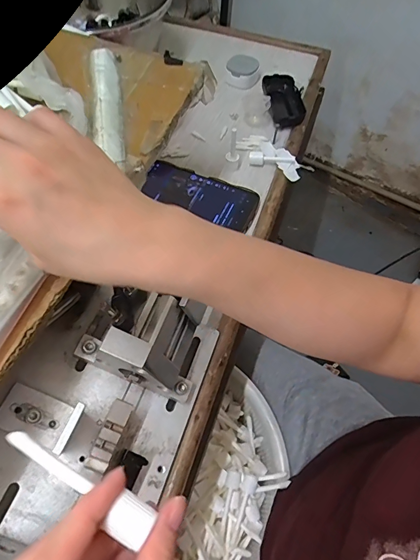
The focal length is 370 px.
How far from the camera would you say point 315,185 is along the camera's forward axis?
161.8 cm

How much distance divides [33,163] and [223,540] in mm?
494

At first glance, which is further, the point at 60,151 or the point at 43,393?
the point at 43,393

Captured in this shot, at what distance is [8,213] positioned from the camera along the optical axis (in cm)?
18.3

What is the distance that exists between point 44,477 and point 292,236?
4.314ft

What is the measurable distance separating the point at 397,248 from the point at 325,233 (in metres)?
0.328

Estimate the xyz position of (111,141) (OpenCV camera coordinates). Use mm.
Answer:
(-86, -121, 325)

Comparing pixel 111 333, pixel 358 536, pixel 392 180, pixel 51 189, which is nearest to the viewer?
pixel 51 189

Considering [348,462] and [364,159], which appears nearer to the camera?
[348,462]

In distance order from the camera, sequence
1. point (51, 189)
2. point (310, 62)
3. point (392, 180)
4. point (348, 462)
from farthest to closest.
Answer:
point (392, 180) > point (310, 62) > point (348, 462) > point (51, 189)

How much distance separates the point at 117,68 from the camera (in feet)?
1.258

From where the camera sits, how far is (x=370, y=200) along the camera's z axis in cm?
151.3

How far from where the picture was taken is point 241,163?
544 mm

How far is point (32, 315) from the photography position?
25.6cm

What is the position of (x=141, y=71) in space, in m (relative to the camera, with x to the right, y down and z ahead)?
(-0.071, -0.217, 0.385)

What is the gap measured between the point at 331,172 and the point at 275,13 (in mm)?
616

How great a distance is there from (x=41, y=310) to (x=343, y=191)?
152.8 cm

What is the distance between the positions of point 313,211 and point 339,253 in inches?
7.85

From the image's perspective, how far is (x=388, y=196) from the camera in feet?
4.791

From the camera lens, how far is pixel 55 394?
31.6cm

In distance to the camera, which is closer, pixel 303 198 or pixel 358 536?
pixel 358 536

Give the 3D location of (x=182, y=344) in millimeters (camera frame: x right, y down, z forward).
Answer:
(-25, 58, 333)

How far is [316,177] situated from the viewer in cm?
159.6
